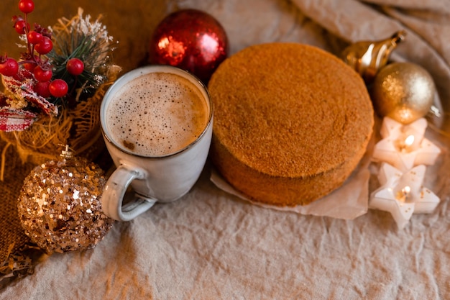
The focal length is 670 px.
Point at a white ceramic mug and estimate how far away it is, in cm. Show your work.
Location: (150, 166)
Edges: (133, 218), (170, 67)
Apparent span = √((170 − 133)² + (218 − 67)²) = 155 px
Real span ≈ 12.0 cm
Distance from the camera = focal length × real span ÷ apparent span = 670 × 12.0 ÷ 155 = 51.9 cm
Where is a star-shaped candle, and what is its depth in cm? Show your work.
Location: (402, 193)
Edges: (380, 187), (437, 204)
Apparent span = √((437 − 380)² + (204 − 187)²) = 59 px
Real span ≈ 5.2 cm
Distance from the camera = focal length × real span ÷ apparent span = 670 × 5.2 ÷ 59 = 59.1 cm
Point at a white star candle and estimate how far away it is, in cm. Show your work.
Location: (405, 144)
Edges: (378, 142), (440, 152)
Apparent span = √((440 − 378)² + (152 − 142)²) = 63 px
Real span ≈ 5.7 cm
Distance from the camera = focal length × real span ÷ apparent span = 670 × 5.7 ÷ 63 = 60.6 cm
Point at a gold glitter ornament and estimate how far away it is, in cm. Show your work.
Location: (64, 204)
Edges: (62, 252), (66, 147)
Apparent span = √((66 − 62)² + (252 − 147)²) = 105 px
Real span ≈ 8.3 cm
Distance from the camera = focal length × real span ÷ apparent span = 670 × 8.3 ÷ 105 = 53.0 cm
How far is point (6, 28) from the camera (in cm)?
63.4
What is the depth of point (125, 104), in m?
0.532
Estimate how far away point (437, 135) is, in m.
0.641
